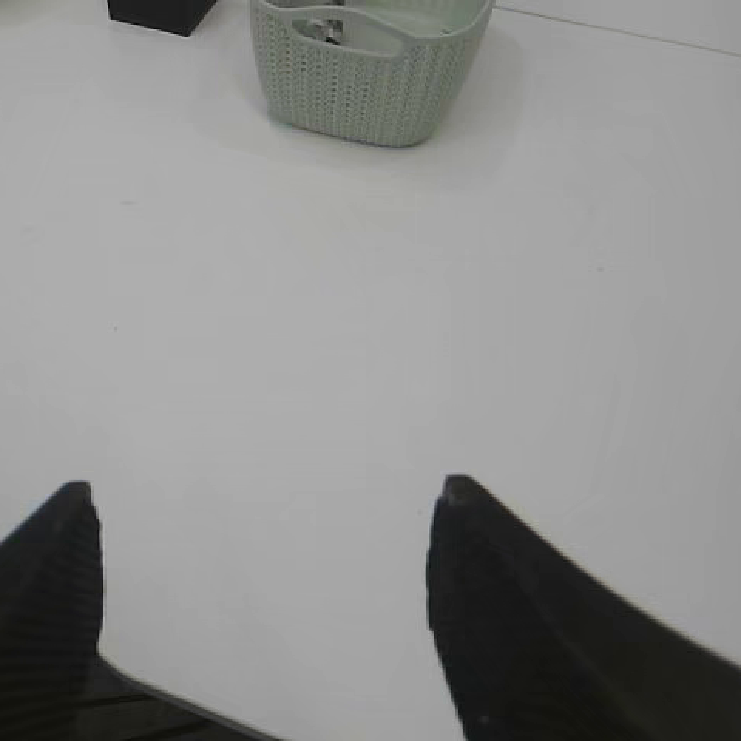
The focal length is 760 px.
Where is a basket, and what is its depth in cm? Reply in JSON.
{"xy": [365, 70], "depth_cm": 47.0}
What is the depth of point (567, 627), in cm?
7.7
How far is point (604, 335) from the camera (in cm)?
42.6
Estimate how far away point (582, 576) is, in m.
0.09
